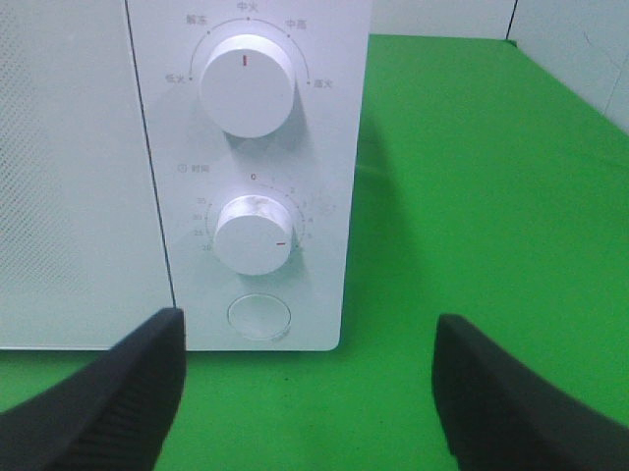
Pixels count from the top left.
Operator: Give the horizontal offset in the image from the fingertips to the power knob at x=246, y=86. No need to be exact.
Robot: left by 1 in
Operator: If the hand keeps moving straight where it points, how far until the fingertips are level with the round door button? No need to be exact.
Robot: 5 in
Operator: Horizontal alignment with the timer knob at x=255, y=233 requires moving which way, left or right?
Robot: left
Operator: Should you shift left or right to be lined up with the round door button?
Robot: left
